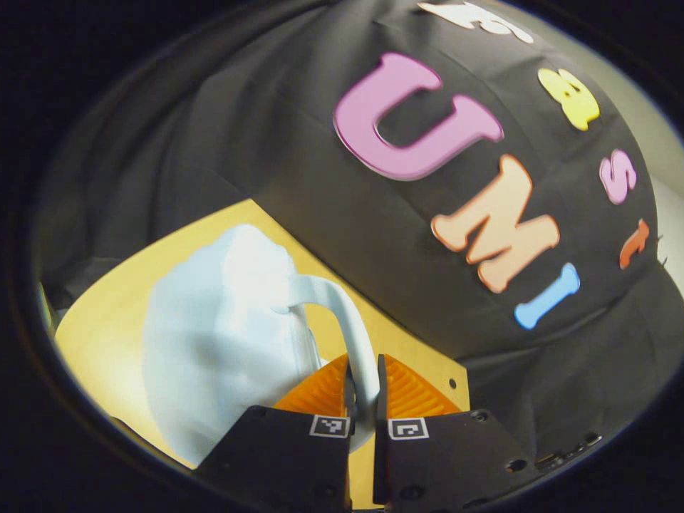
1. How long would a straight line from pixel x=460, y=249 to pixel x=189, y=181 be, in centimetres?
92.1
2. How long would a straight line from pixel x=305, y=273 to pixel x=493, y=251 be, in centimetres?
52.6
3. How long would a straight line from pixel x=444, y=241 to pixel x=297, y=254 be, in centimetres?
42.3
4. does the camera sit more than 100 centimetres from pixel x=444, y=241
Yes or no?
No
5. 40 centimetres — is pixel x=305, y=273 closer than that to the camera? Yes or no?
No
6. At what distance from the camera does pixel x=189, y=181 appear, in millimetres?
651
